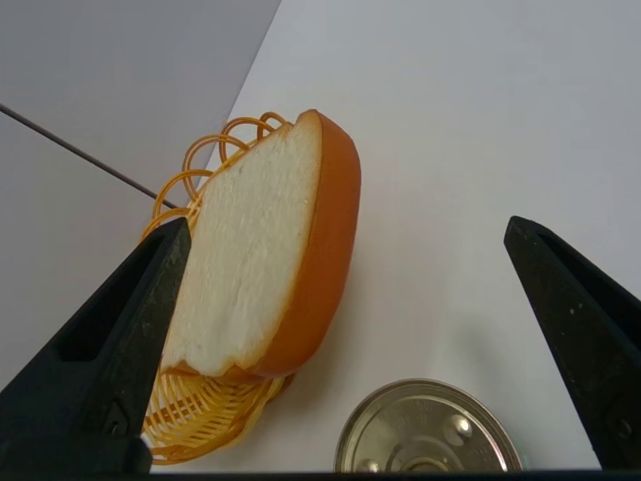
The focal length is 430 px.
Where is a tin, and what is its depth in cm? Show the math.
Pixel: (421, 428)
Endpoints: (345, 425), (500, 424)
Size in pixels = √((500 - 345)² + (425 - 424)²) = 155 px
True size ≈ 5.7 cm
Depth = focal length × true size / size in pixels = 430 × 5.7 / 155 = 15.8 cm
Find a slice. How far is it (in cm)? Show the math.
Pixel: (273, 236)
Endpoints: (238, 381), (305, 112)
Size in pixels = √((305 - 238)² + (381 - 112)²) = 277 px
True size ≈ 10.6 cm
Depth = focal length × true size / size in pixels = 430 × 10.6 / 277 = 16.5 cm
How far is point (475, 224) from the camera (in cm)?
21.1
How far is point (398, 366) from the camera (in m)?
0.205
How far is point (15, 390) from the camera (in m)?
0.069
